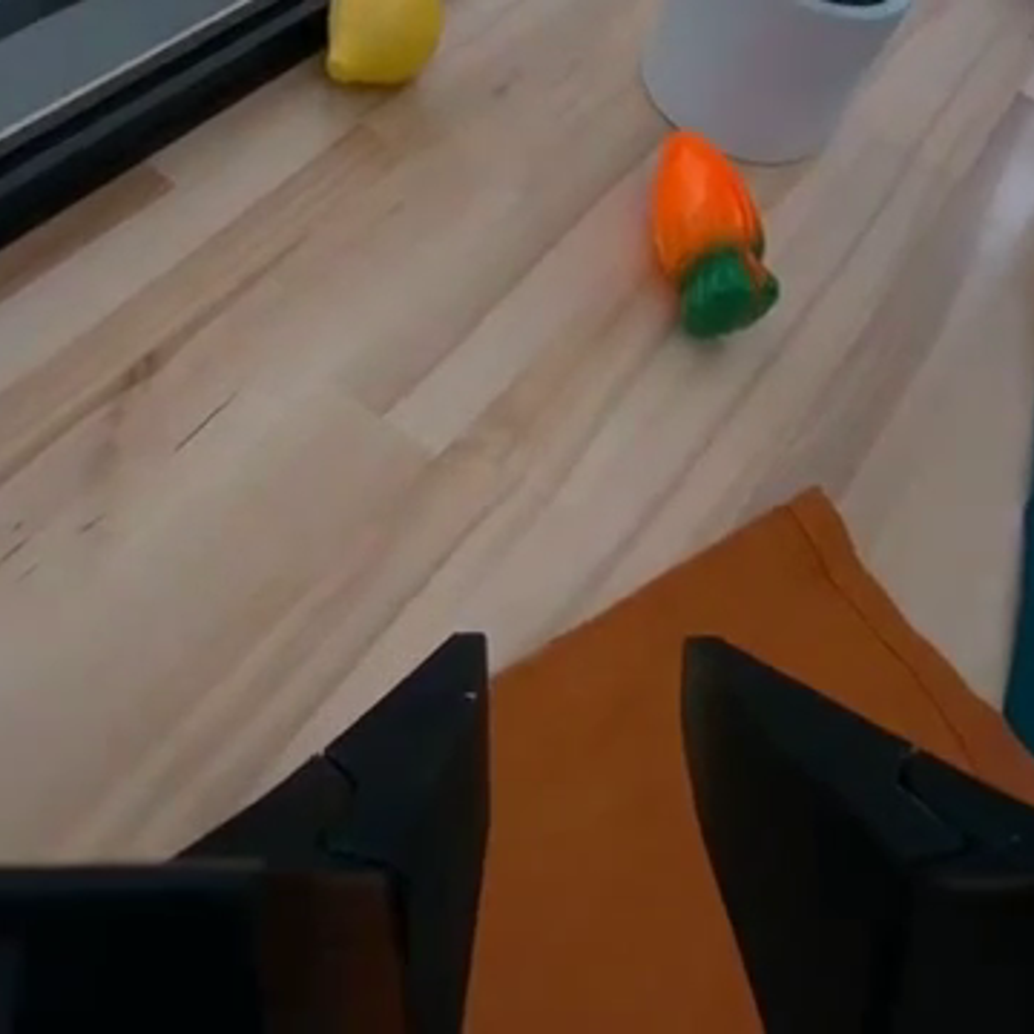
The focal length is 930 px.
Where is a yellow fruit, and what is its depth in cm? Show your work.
Pixel: (366, 56)
Opposite edges: (331, 43), (435, 43)
Apparent span = 435 - 331 = 104 px
Actual span ≈ 4.1 cm
Distance from the camera = focal length · actual span / apparent span = 930 · 4.1 / 104 = 36.7 cm
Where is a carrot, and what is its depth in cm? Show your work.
Pixel: (705, 213)
Opposite edges: (655, 246), (757, 217)
Apparent span = √((757 - 655)² + (246 - 217)²) = 106 px
Actual span ≈ 3.9 cm
Distance from the camera = focal length · actual span / apparent span = 930 · 3.9 / 106 = 34.2 cm
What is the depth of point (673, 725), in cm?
27.7
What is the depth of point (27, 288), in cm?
30.1
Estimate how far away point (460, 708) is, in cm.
8.4
